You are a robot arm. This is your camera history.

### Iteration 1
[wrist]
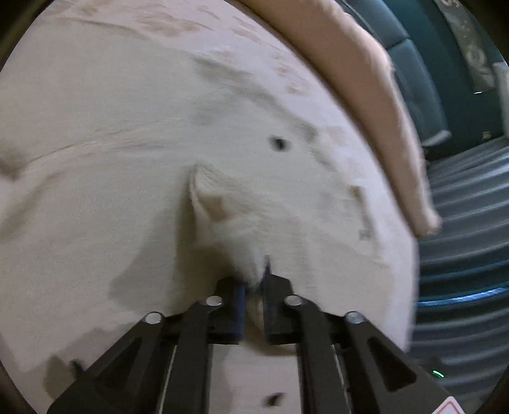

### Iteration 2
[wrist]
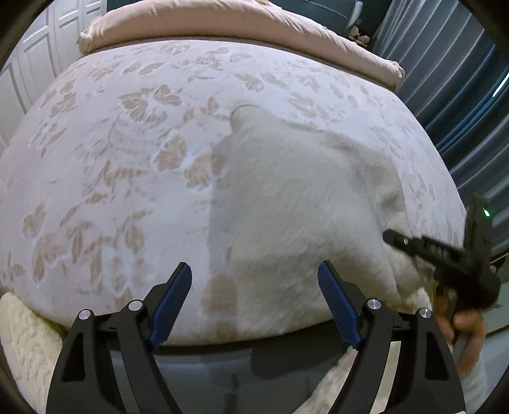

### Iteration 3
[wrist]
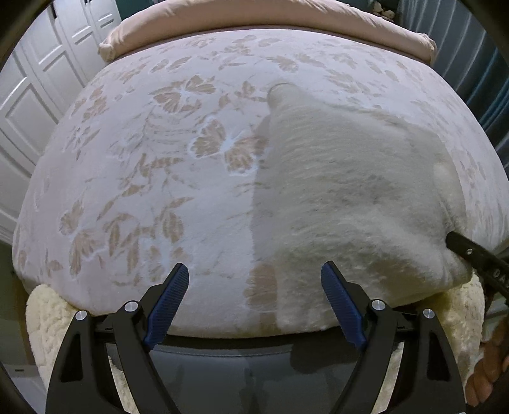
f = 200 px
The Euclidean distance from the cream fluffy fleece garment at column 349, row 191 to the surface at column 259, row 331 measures 6.1 in.
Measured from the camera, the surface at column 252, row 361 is 6.7 in away.
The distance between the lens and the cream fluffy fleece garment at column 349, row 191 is 5.3 in.
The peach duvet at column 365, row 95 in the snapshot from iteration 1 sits 15.5 in from the camera.
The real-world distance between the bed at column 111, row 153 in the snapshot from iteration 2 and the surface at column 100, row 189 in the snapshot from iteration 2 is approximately 2.4 in.
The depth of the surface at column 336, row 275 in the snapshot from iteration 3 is 3.8 in.
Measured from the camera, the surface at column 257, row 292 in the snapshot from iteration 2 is 6.2 in away.
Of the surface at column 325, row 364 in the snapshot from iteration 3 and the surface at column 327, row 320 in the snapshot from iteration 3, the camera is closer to the surface at column 327, row 320 in the snapshot from iteration 3.
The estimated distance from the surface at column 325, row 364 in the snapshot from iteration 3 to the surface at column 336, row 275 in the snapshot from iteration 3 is 6.2 in.
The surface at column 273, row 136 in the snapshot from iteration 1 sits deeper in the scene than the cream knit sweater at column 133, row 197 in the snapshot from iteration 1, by 3.2 in.
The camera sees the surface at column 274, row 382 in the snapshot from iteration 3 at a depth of 6.2 in.
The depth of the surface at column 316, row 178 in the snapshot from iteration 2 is 7.4 in.
